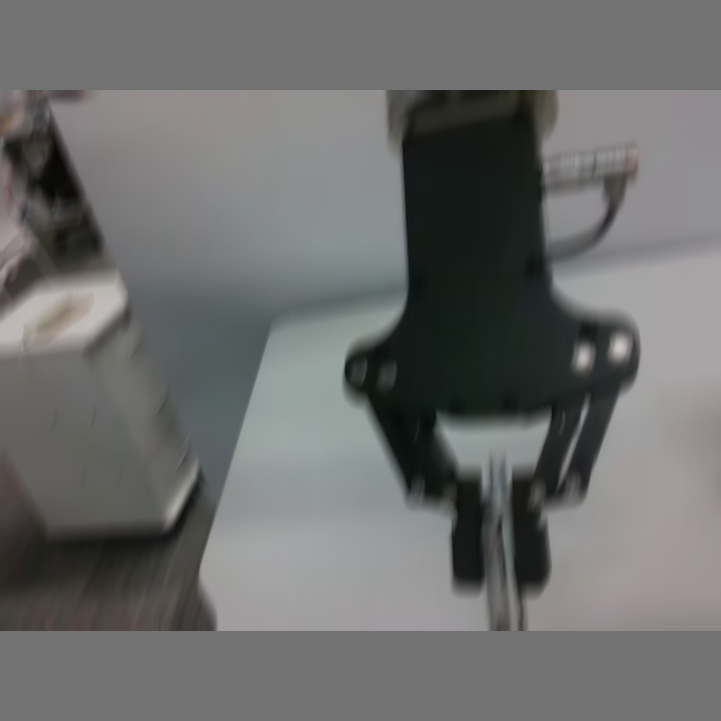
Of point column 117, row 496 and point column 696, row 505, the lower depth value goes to point column 696, row 505.
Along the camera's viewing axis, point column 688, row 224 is 76.0 cm out.
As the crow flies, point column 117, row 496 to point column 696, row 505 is 141.9 cm.
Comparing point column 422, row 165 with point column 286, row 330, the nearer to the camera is point column 422, row 165.
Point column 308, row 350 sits 72.4 cm from the camera.
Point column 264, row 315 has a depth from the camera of 81.4 cm.
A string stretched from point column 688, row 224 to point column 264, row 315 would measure 48.9 cm.
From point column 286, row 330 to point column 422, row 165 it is 57.0 cm.
